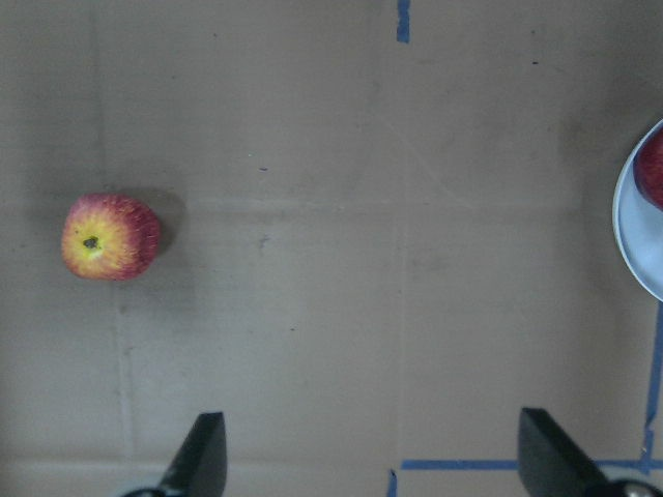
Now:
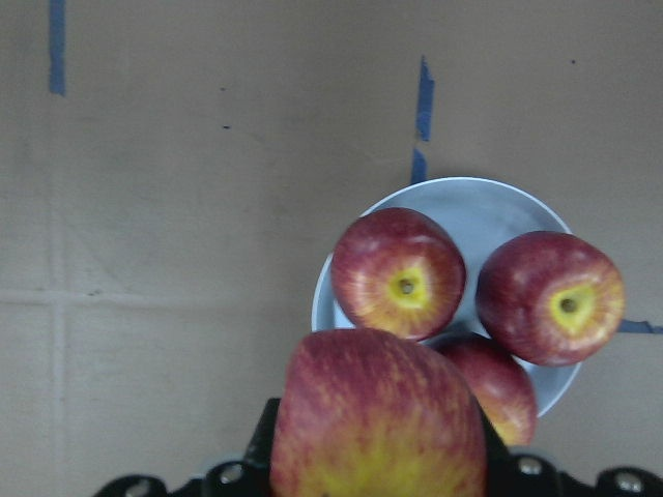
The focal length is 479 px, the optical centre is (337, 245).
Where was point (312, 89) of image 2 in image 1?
[604, 28]
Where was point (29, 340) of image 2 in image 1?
[374, 244]
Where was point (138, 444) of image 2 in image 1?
[458, 327]
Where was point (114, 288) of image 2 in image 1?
[443, 198]
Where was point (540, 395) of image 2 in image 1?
out of view
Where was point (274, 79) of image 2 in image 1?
[574, 21]
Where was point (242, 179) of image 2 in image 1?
[548, 104]
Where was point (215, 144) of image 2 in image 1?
[527, 76]
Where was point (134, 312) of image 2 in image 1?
[458, 217]
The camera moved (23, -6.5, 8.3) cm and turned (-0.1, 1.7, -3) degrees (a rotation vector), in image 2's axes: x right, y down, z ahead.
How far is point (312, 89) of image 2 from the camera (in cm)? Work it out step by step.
In image 1: (604, 28)
Lens distortion: small
Without the rotation = (604, 28) rotated by (0.1, -1.7, 3) degrees = (597, 44)
Shift in x = 597 - 312 = 285 px
Pixels from centre = 597 - 337 = 260 px
Depth = (focal length × move right - pixels from centre × move ahead) / shift = (479 × 23 - 260 × 8.3) / 285 = (11017 - 2158) / 285 = 8859 / 285 = 31.1 cm
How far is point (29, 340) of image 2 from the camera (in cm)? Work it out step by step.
In image 1: (374, 244)
Lens distortion: small
Without the rotation = (374, 244) rotated by (0.1, -1.7, 3) degrees = (360, 245)
Shift in x = 360 - 29 = 331 px
Pixels from centre = 360 - 337 = 23 px
Depth = (focal length × move right - pixels from centre × move ahead) / shift = (479 × 23 - 23 × 8.3) / 331 = (11017 - 190.9) / 331 = 10826.1 / 331 = 32.7 cm
